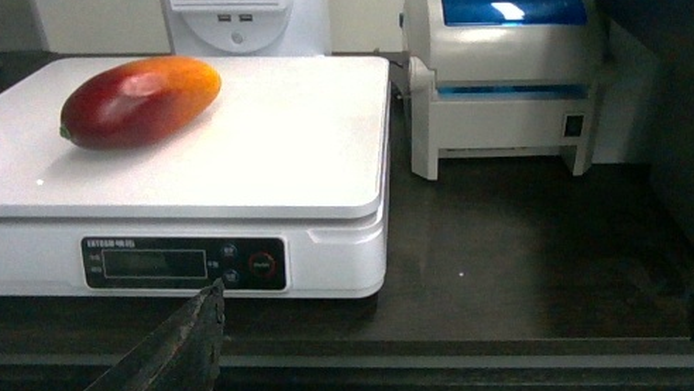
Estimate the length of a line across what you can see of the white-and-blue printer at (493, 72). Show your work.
Actual size ~ 17.4 cm
Edges: (408, 75), (607, 69)
Apparent size = sqrt((607 - 408)**2 + (75 - 69)**2) = 199 px
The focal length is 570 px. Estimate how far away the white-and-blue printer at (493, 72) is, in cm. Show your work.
Depth = focal length * actual size / apparent size = 570 * 17.4 / 199 = 49.8 cm
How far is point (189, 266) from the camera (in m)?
0.365
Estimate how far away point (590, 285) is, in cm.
42.5
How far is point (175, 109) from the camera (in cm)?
41.3
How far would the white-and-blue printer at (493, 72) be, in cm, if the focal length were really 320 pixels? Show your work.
Depth = focal length * actual size / apparent size = 320 * 17.4 / 199 = 28.0 cm
